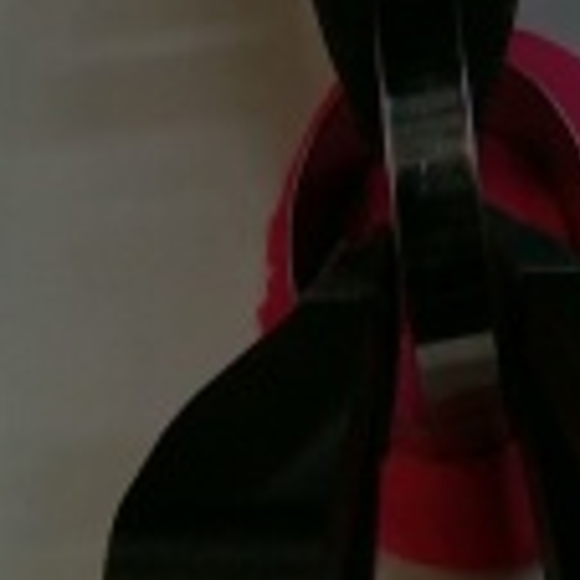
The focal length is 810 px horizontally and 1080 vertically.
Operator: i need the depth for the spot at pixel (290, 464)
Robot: Roughly 8.2 cm.
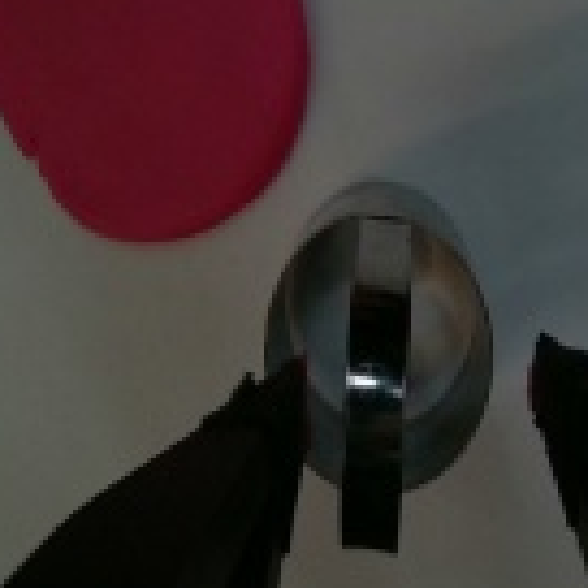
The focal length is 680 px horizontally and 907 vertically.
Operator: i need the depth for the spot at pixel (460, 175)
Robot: Roughly 17.5 cm.
